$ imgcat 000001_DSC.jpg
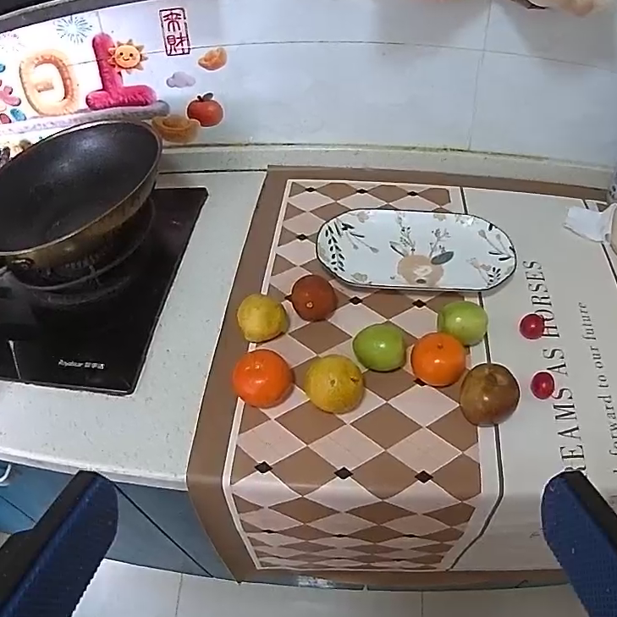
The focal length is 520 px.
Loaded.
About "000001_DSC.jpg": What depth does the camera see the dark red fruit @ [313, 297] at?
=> 62.5 cm
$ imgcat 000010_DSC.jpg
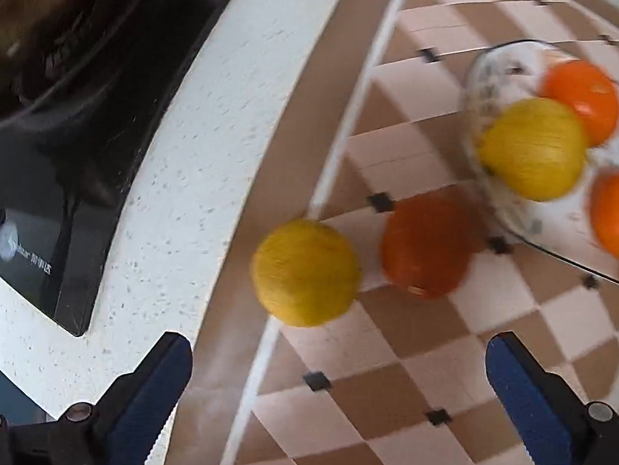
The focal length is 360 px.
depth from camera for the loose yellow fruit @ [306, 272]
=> 18.0 cm
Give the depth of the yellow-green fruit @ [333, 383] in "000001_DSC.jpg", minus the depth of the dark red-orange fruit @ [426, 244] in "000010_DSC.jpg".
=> 35.8 cm
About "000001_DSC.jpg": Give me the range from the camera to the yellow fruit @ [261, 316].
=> 60.6 cm
